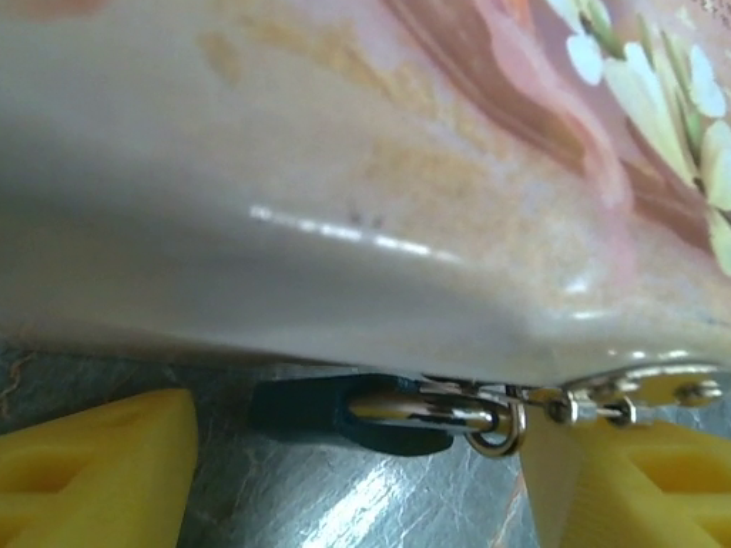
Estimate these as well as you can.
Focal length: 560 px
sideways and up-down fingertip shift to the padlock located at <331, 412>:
left 0.2 inches, then up 0.4 inches
